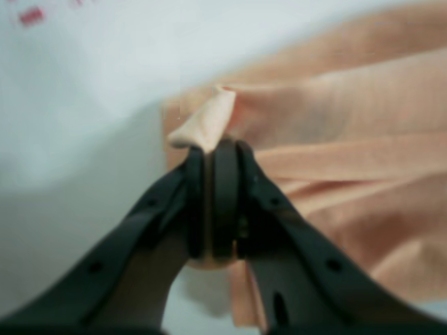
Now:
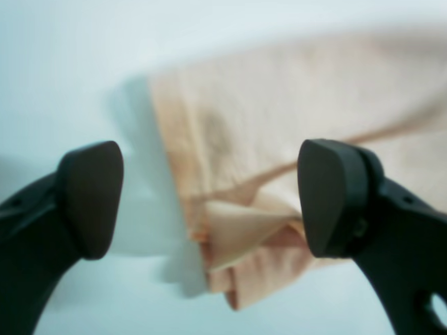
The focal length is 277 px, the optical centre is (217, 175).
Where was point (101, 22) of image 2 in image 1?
[147, 99]
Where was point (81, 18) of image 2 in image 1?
[129, 99]
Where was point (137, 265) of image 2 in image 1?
[205, 318]
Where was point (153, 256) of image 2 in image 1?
[218, 311]
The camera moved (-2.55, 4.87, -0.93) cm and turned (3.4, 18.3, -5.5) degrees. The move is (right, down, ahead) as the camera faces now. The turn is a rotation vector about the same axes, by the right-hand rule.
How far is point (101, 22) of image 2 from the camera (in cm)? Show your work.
In image 1: (147, 99)
Lens distortion: small
Without the rotation = (147, 99) rotated by (-3.4, -18.3, 5.5) degrees = (51, 95)
Disparity in y = 95 - 22 = 73 px
Pixels from centre = 95 - 175 = -80 px
Depth = (focal length * move down - pixels from centre * move ahead) / disparity = (277 * 4.87 - (-80) * (-0.93)) / 73 = (1348.99 - 74.4) / 73 = 1274.59 / 73 = 17.5 cm
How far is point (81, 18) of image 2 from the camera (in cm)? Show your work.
In image 1: (129, 99)
Lens distortion: small
Without the rotation = (129, 99) rotated by (-3.4, -18.3, 5.5) degrees = (28, 91)
Disparity in y = 91 - 18 = 73 px
Pixels from centre = 91 - 175 = -84 px
Depth = (focal length * move down - pixels from centre * move ahead) / disparity = (277 * 4.87 - (-84) * (-0.93)) / 73 = (1348.99 - 78.12) / 73 = 1270.87 / 73 = 17.4 cm
